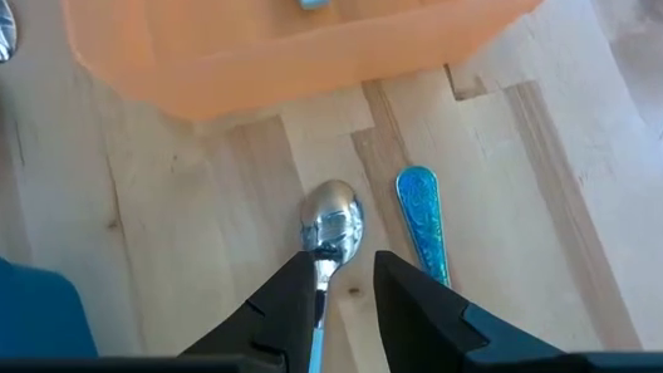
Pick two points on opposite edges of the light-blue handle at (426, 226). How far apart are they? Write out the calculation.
Real size ≈ 1.6 cm
Opposite edges: (408, 229), (441, 225)
Apparent size = sqrt((441 - 408)^2 + (229 - 225)^2) = 33 px
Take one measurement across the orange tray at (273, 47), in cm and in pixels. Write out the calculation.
Real size ≈ 17.4 cm
Opposite edges: (73, 49), (475, 49)
Apparent size = 475 - 73 = 402 px
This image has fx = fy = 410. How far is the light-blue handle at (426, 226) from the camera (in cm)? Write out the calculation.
Depth = focal length * real size / apparent size = 410 * 1.6 / 33 = 19.9 cm
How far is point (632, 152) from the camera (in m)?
0.20
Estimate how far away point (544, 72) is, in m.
0.21
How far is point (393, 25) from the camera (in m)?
0.15
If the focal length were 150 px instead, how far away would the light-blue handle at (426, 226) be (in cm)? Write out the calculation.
Depth = focal length * real size / apparent size = 150 * 1.6 / 33 = 7.3 cm
